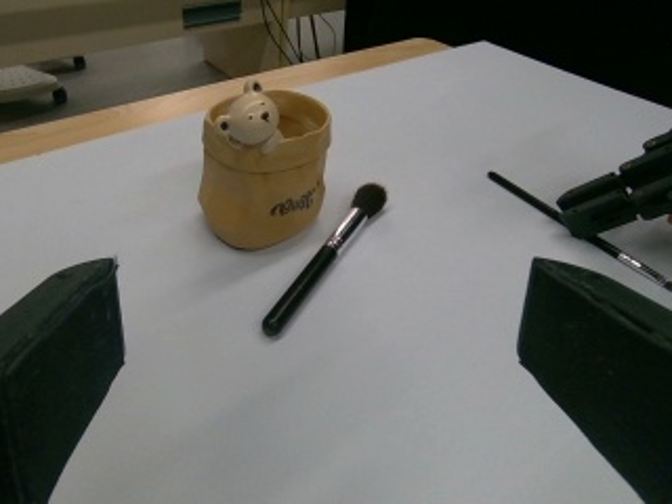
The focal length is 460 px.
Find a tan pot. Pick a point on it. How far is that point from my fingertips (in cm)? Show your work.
Where the fingertips would meet: at (312, 281), depth ≈ 11.4 cm
Tan pot: at (263, 183), depth ≈ 26.4 cm
Ahead = object depth − fingertip depth = 26.4 − 11.4 = 15.0 cm
Right of the fingertips ≈ -1.6 cm
Down from the fingertips ≈ -4.7 cm
Distance = √(ahead² + right² + down²) = √(15.0² + (-1.6)² + (-4.7)²) = 15.8 cm
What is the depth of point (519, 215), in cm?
34.1
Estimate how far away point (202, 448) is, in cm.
20.3
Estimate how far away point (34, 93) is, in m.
1.650
